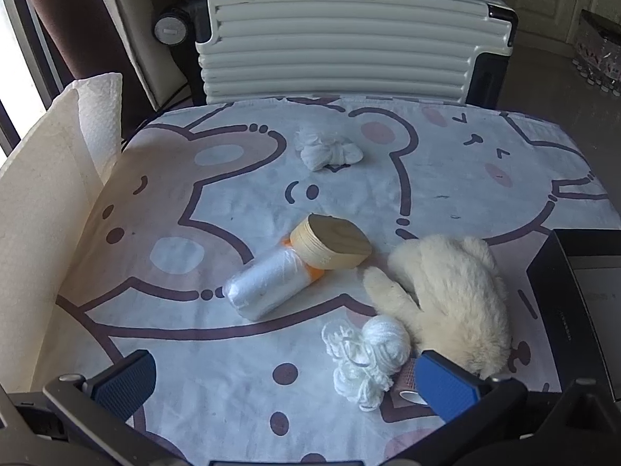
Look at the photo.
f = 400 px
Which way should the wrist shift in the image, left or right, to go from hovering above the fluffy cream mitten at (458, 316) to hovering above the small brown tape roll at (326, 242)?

Left

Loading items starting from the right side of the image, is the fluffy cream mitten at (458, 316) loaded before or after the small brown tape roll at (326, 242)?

Before

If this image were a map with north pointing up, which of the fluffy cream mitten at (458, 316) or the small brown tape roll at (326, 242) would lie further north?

The small brown tape roll

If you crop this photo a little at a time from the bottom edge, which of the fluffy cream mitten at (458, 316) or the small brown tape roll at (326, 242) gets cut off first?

The fluffy cream mitten

